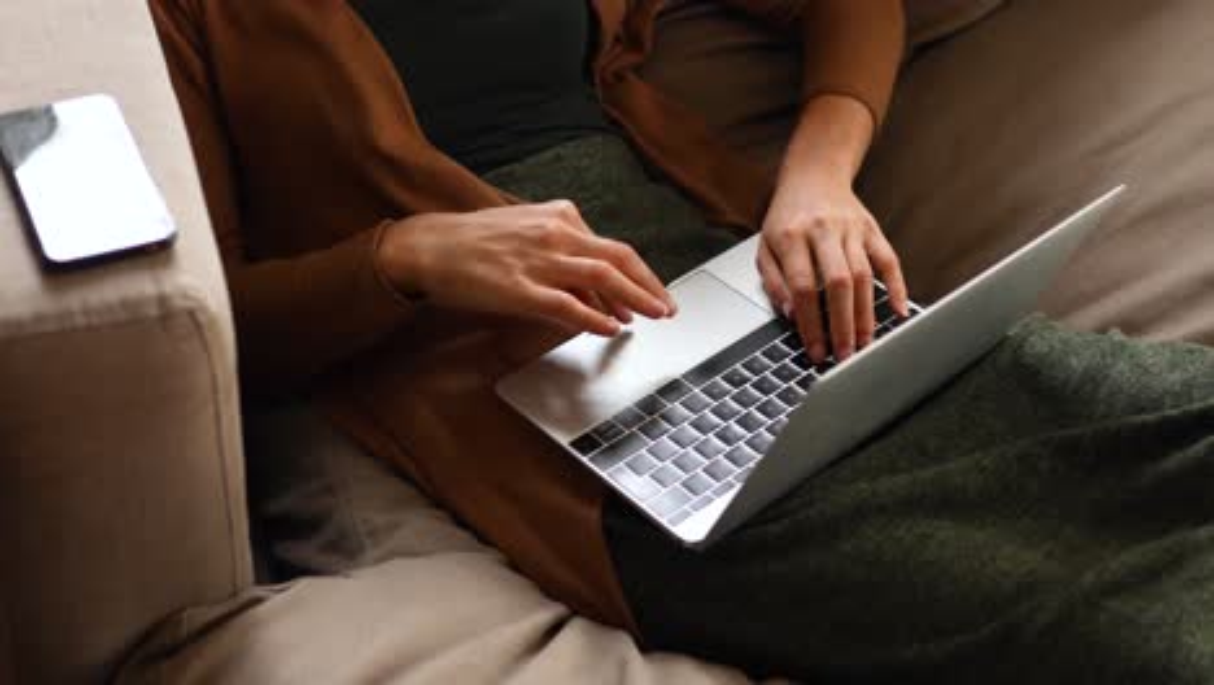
### Need the farther of the laptop keyboard and the spot at (958, 144) from the camera.
The spot at (958, 144).

### Quick one: depth of the spot at (1031, 406)? Use feet.
Approx. 4.3 feet.

### How far is it from the spot at (958, 144) over to the laptop keyboard @ (709, 421)? Use feet.
Approx. 1.1 feet.

### What depth would a depth sensor at the camera report for the spot at (392, 55)? Use feet.
Approx. 4.5 feet.

### Estimate depth: the spot at (1197, 190). Use feet.
Approx. 4.8 feet.

### Compute the norm of the vector from the spot at (1197, 190) to the spot at (392, 55). Use feet.
Approx. 1.7 feet.

